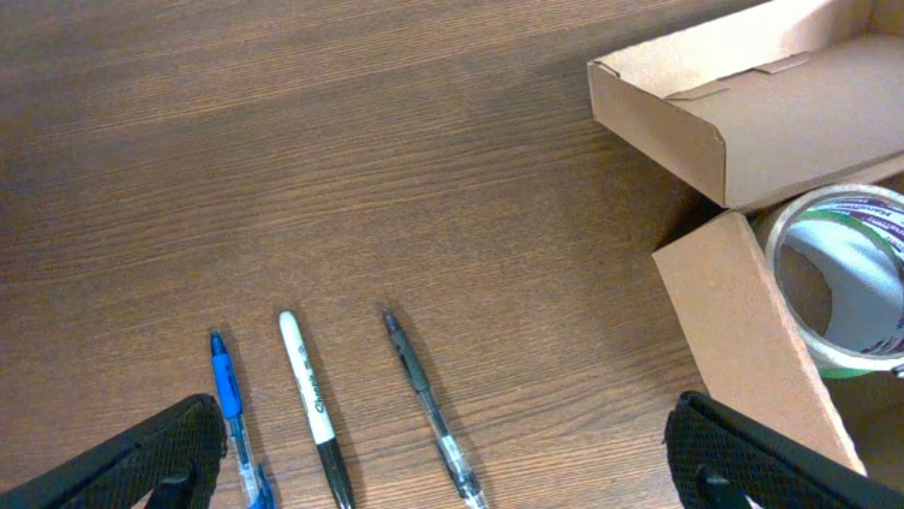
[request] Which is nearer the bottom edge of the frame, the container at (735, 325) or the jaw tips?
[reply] The jaw tips are closer to the bottom edge than the container at (735, 325).
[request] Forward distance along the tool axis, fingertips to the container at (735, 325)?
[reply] Around 12.0 cm forward.
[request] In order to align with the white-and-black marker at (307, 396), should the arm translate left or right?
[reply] Left for the white-and-black marker at (307, 396).
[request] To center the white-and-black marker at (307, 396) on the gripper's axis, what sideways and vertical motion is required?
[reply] Go 9.2 cm left and 13.4 cm down.
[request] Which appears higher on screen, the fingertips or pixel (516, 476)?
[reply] In the photo, the fingertips appear higher than pixel (516, 476).
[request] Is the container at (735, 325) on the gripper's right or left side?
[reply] Looks like right.
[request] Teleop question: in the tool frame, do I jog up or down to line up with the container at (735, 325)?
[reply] It's down in the gripper's frame.
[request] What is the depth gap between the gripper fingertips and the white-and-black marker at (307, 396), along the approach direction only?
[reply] 14.8 cm along the approach axis.
